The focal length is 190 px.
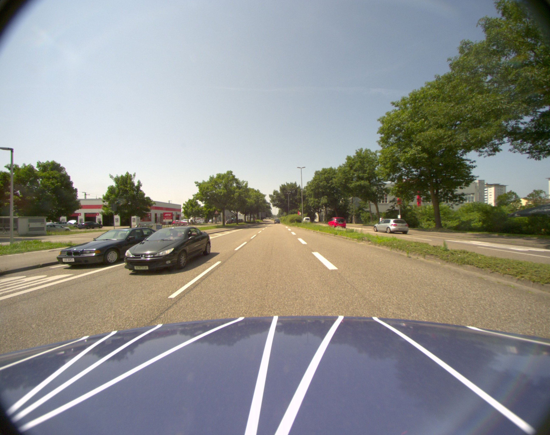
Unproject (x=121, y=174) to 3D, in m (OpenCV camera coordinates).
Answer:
(-21.34, -6.16, 26.65)

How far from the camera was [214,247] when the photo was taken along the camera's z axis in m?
12.0

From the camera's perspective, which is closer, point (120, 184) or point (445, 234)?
point (445, 234)

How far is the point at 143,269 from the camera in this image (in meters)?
5.72

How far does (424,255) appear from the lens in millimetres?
6629

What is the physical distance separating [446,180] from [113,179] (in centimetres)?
4033

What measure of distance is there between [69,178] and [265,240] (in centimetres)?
3009

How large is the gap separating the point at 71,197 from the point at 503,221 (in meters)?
50.6

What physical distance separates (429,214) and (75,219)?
88.7 metres

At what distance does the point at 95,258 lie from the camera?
6.95 meters

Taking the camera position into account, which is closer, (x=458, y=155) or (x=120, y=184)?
(x=458, y=155)

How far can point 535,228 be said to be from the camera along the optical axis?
1625 centimetres

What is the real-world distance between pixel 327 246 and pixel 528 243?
1241 cm

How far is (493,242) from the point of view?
1236 cm

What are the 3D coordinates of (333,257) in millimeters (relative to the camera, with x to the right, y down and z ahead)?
(2349, 1560, 7901)

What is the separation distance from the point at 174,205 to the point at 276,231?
5591cm

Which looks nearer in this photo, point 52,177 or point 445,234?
point 445,234

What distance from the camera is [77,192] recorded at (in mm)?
26584

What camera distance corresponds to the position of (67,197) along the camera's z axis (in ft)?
83.0

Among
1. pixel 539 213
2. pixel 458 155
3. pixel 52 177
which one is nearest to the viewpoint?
pixel 539 213

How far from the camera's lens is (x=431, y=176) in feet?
69.3

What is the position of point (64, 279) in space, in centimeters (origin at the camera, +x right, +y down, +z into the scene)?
(-675, 191, 617)

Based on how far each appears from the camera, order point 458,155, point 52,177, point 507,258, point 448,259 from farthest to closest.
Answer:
point 52,177, point 458,155, point 507,258, point 448,259
